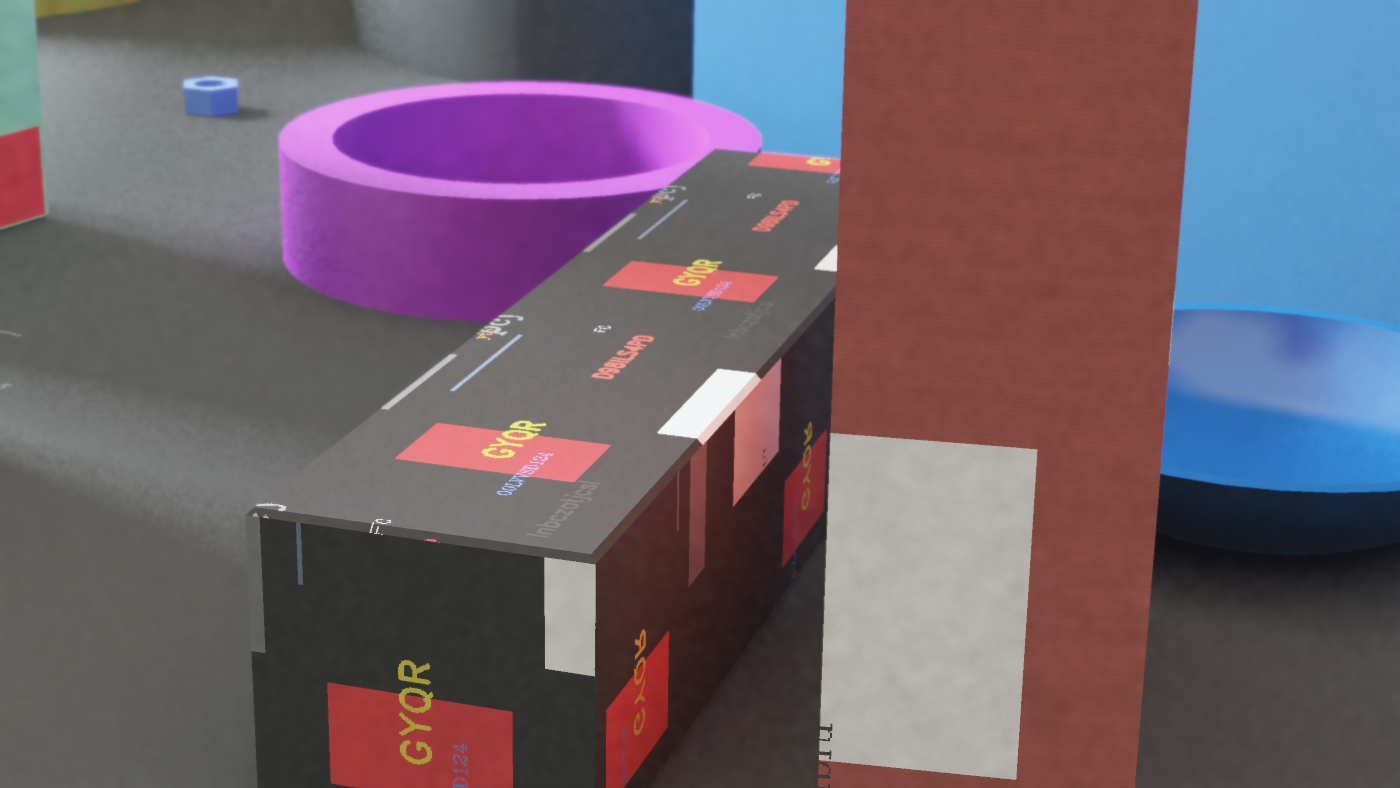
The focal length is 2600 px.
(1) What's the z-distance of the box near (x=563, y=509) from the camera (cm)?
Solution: around 29.7 centimetres
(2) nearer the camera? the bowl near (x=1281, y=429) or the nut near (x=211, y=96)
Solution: the bowl
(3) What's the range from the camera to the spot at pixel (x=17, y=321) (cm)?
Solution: around 48.3 centimetres
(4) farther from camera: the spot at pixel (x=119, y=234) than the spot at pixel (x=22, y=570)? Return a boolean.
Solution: true
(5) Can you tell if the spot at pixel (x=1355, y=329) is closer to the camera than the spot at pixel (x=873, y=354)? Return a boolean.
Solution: false
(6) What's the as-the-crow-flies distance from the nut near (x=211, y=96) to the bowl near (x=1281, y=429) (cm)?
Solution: around 30.9 centimetres
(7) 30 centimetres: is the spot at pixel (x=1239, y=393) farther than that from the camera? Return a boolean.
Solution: true
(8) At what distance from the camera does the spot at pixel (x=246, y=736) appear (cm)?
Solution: around 32.7 centimetres
